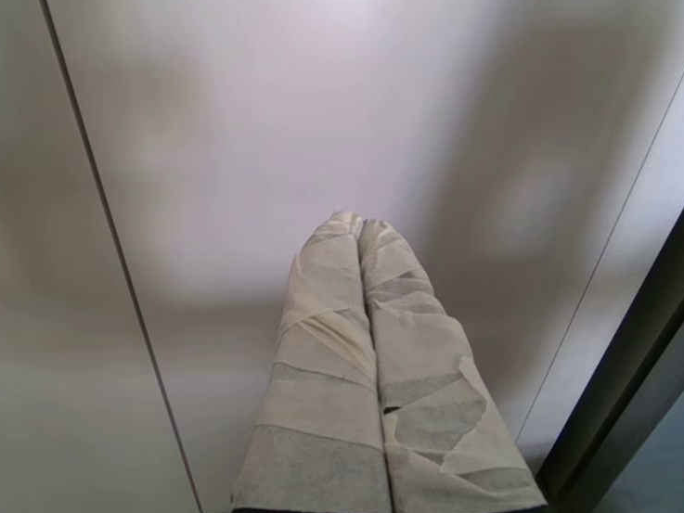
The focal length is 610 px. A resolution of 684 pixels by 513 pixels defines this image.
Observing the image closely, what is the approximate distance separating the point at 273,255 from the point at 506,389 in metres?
0.401

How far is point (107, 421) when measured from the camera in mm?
652

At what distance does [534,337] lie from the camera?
0.710 meters

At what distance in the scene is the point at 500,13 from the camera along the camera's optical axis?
42.3cm

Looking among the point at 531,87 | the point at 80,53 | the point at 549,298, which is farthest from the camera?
the point at 549,298

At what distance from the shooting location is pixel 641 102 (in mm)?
507

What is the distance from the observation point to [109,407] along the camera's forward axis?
2.084 ft

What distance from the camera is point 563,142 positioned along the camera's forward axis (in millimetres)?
517

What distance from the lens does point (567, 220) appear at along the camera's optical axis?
23.02 inches

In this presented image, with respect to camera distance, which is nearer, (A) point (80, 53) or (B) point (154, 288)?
(A) point (80, 53)

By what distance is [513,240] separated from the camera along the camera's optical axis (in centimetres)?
58.6

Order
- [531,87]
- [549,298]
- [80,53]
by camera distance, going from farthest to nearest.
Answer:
[549,298] > [531,87] > [80,53]

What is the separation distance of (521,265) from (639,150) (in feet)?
0.484

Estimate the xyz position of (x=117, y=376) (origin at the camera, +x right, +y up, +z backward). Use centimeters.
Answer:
(-22.9, -12.1, -59.9)

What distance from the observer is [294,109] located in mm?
434

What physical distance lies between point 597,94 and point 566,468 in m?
0.652

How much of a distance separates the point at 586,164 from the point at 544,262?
4.59 inches

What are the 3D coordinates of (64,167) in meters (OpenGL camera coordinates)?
(-0.199, 0.064, -0.423)

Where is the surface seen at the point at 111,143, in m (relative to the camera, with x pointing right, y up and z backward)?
(-0.163, 0.080, -0.419)

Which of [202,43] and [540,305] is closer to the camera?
[202,43]

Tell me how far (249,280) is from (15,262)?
0.194 metres

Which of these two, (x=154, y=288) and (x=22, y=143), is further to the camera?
(x=154, y=288)
